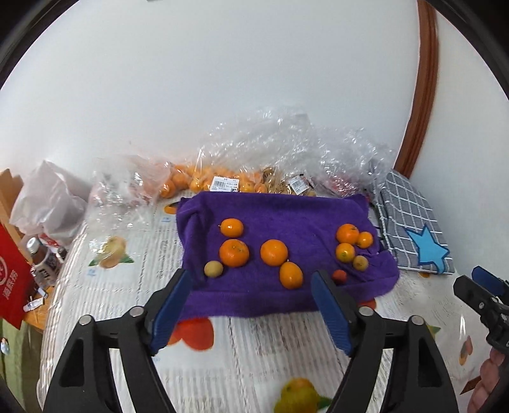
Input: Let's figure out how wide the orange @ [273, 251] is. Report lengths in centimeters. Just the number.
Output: 4.0
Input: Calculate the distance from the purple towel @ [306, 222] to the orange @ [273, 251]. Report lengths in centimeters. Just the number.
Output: 12.2
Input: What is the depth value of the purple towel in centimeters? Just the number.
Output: 36.4
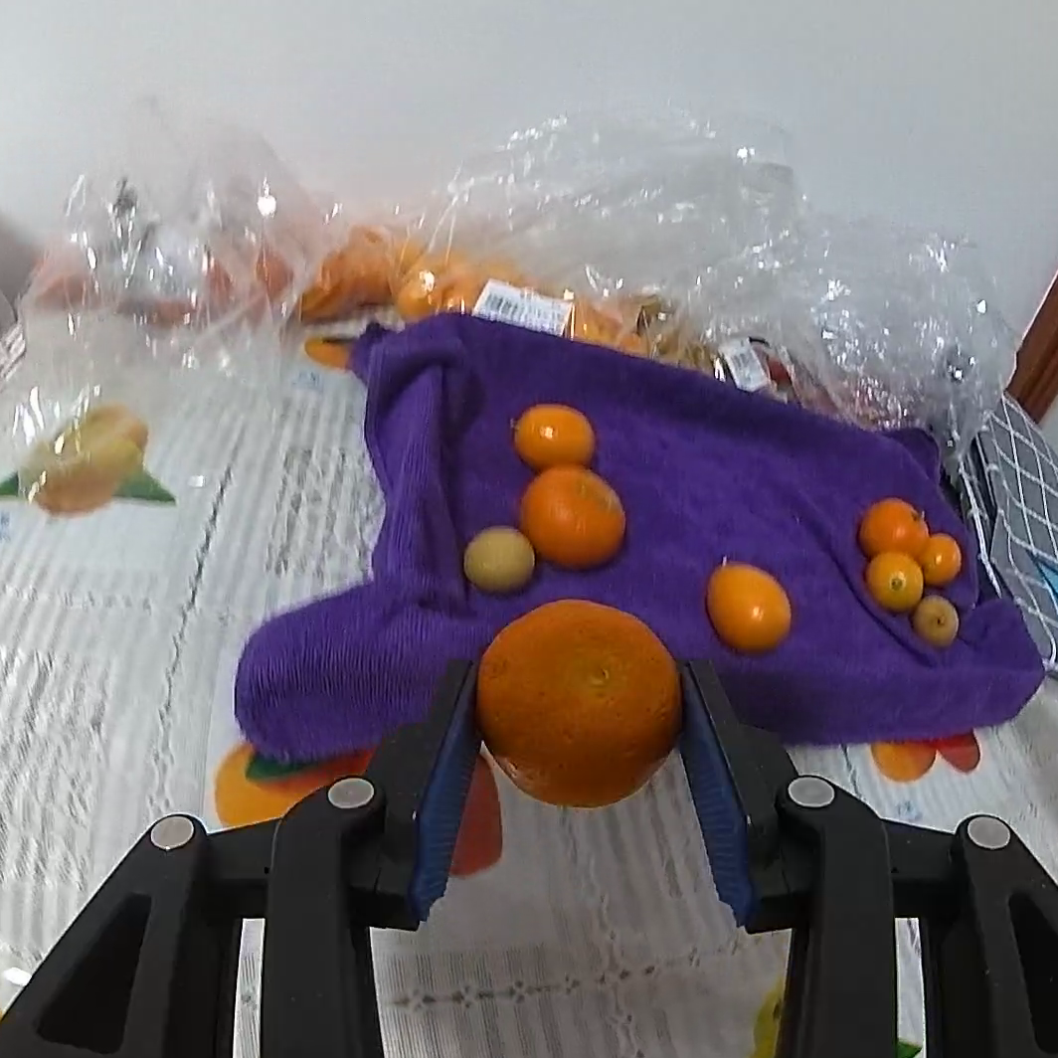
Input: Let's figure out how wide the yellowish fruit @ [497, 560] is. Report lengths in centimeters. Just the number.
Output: 2.6
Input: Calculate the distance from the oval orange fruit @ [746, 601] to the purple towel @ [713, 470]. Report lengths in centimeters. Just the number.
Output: 12.6
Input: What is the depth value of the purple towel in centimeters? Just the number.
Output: 34.2
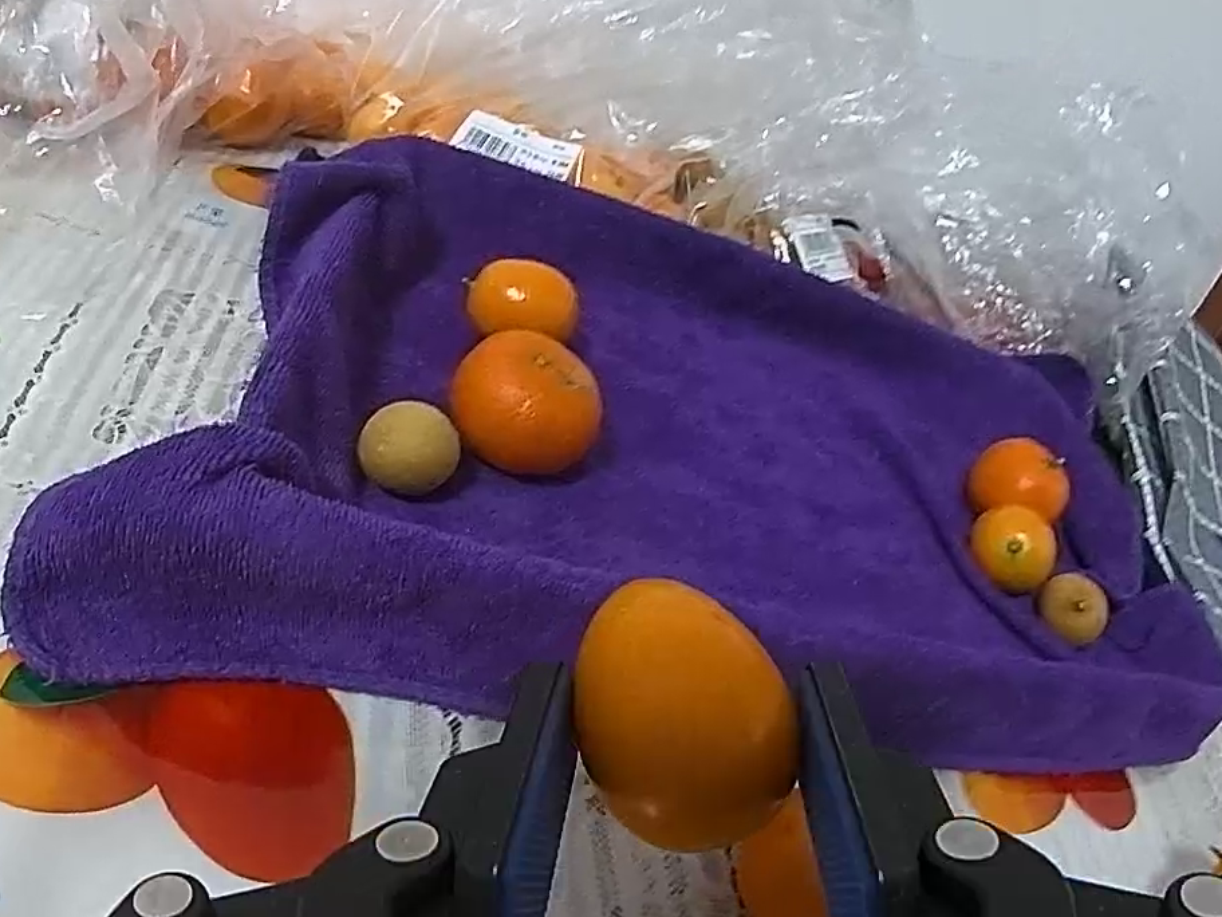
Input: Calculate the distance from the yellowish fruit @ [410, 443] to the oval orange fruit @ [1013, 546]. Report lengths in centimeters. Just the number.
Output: 20.3
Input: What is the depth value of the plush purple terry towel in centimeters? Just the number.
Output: 30.6
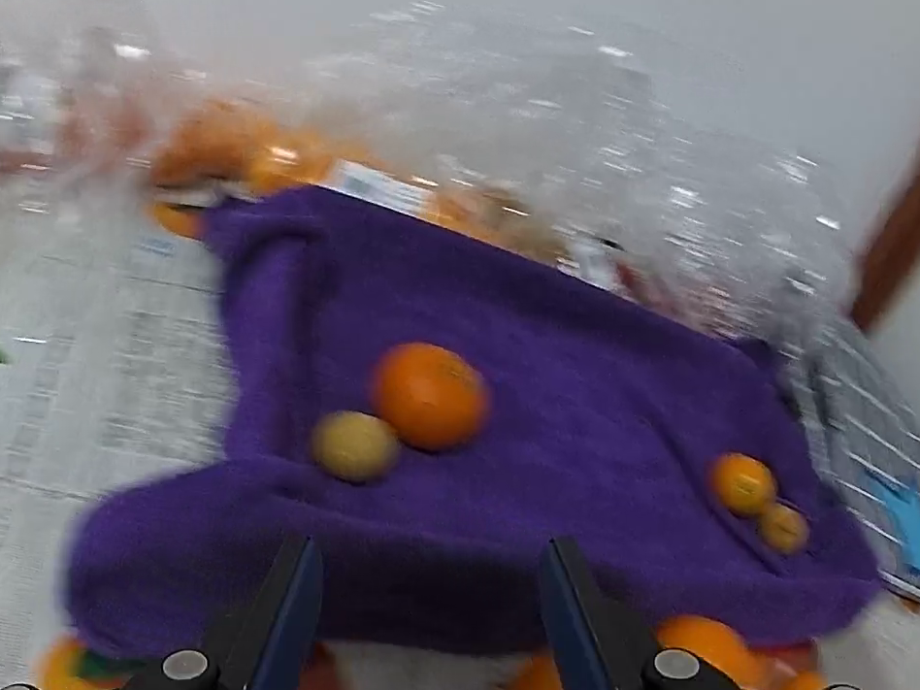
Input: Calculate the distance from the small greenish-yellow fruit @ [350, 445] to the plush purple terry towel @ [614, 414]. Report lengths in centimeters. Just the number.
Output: 17.6
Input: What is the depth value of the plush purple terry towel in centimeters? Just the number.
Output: 31.4
